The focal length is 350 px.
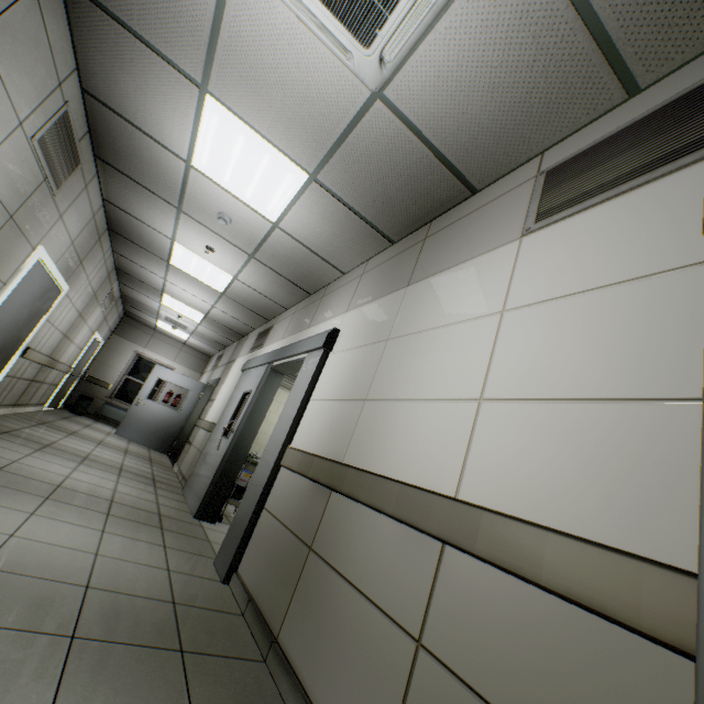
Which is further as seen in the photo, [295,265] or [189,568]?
[295,265]

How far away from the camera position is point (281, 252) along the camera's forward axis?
4434mm

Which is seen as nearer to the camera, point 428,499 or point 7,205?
point 428,499

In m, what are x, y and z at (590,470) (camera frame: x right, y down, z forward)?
(0.78, 0.39, 1.15)

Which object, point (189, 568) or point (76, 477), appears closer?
point (189, 568)

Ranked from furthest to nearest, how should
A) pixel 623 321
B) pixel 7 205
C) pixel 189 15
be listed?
1. pixel 7 205
2. pixel 189 15
3. pixel 623 321

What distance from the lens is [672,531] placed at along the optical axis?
0.93 metres

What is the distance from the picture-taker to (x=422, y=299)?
2549mm

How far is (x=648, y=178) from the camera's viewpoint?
150 cm

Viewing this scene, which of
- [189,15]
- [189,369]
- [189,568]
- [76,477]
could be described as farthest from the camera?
[189,369]

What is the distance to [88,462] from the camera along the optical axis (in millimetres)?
5000

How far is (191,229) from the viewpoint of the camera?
473 cm

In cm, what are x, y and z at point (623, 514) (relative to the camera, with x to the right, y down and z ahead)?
(79, 47, 103)

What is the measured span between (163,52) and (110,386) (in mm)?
11216

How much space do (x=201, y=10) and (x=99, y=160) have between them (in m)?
2.72

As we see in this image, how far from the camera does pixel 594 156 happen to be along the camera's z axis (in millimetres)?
1824

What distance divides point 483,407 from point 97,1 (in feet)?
11.8

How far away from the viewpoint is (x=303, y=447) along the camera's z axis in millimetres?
2971

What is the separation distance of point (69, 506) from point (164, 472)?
12.5 feet

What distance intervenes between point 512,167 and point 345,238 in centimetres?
175

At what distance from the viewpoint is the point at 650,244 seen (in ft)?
4.45

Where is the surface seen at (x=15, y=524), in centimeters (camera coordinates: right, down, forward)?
(-229, 117, 240)

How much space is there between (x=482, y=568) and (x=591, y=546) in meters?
0.41
